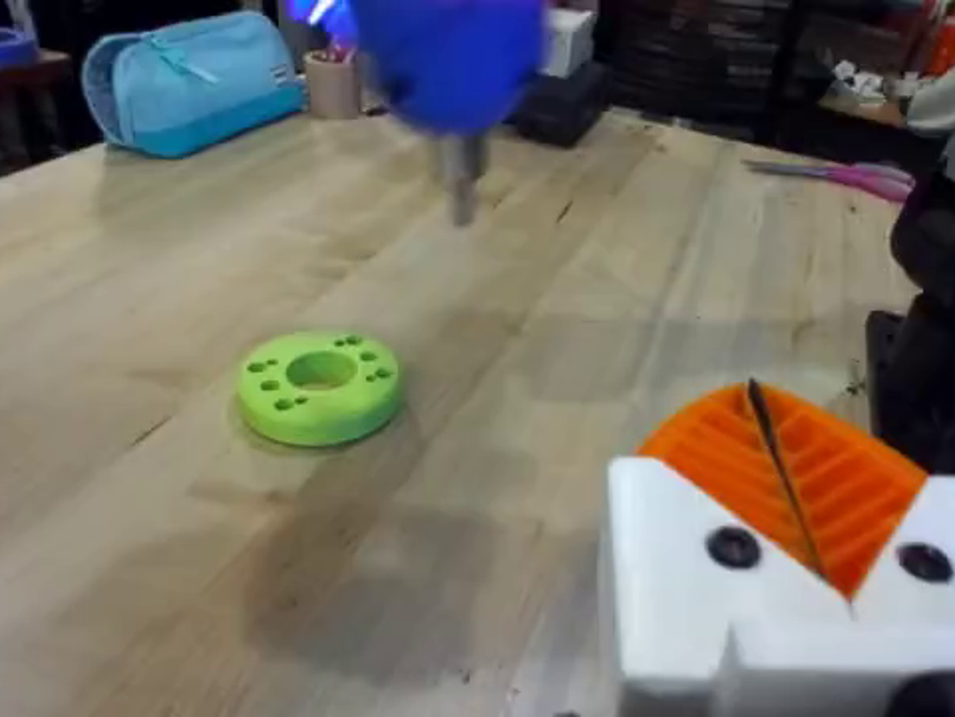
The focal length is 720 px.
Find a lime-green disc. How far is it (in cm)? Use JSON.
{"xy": [319, 385], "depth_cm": 44.4}
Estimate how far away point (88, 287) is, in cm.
50.8
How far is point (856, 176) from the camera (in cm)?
89.3
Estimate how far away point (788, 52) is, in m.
1.625
